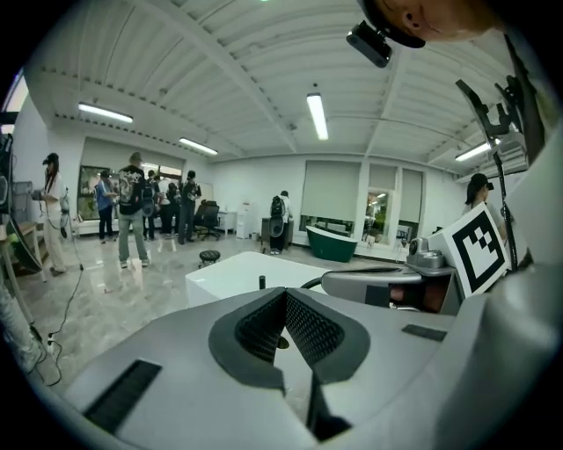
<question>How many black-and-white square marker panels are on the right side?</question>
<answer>Just one.</answer>
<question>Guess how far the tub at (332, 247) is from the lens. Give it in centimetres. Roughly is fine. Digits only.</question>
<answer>286</answer>
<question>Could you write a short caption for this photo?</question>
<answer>A gripper's-eye view of a bright white workshop where several people stand around in the background.</answer>
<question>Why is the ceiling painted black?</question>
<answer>It isn't black; the ceiling is white.</answer>
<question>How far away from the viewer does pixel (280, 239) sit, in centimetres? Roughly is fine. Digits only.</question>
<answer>307</answer>
